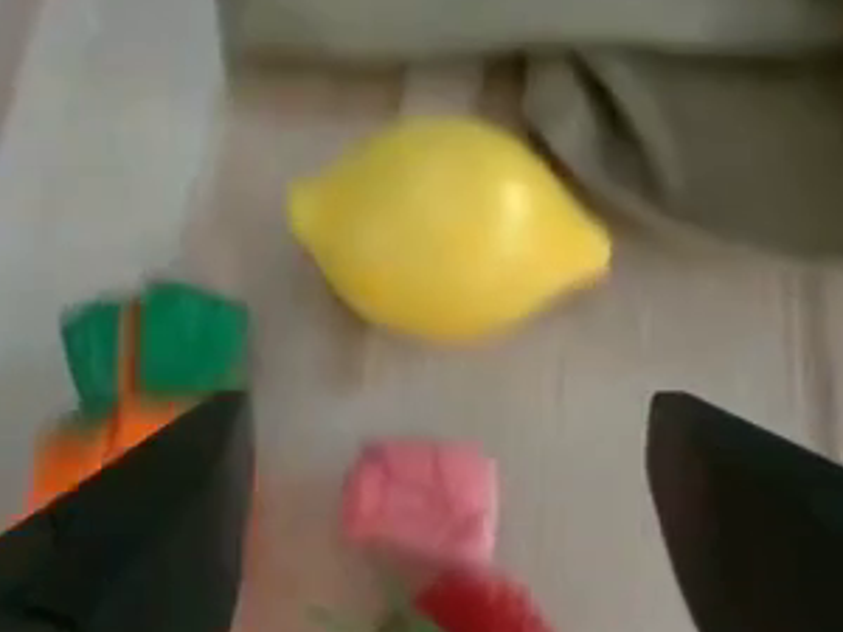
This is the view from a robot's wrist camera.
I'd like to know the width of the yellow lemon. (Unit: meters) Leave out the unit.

0.046

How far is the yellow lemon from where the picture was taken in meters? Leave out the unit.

0.163

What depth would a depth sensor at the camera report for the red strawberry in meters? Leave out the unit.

0.150

